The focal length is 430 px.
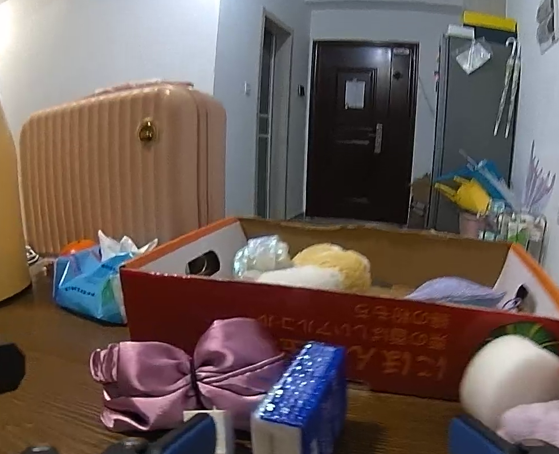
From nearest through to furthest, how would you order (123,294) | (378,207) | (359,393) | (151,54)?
(359,393) → (123,294) → (151,54) → (378,207)

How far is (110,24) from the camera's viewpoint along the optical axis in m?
2.884

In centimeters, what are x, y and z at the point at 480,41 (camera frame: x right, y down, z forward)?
(132.7, -138.5, 255.4)

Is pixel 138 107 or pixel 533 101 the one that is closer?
pixel 138 107

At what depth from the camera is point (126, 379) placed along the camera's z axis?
21.6cm

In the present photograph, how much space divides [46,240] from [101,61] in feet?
9.616

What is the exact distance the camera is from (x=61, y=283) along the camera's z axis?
0.398 metres

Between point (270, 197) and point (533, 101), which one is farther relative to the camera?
point (270, 197)

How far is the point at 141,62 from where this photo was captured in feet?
9.357

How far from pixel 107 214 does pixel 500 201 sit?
212.8cm

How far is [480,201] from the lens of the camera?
234.5 cm

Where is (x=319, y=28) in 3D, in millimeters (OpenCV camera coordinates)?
(384, -2314, 4497)

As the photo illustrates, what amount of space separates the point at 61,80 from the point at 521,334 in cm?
375.5

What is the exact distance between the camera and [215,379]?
0.219 m

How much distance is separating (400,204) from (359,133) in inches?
35.99

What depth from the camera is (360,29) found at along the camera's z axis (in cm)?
435.3

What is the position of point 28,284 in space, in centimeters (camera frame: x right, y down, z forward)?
(-33.3, 5.7, 48.9)

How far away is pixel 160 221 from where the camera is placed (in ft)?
1.672

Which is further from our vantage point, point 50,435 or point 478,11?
point 478,11

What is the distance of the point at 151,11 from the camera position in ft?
9.061

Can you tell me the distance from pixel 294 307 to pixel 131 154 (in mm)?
342

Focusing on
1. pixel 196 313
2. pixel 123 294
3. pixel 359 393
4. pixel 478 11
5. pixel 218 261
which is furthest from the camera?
pixel 478 11

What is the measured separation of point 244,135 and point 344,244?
2973mm
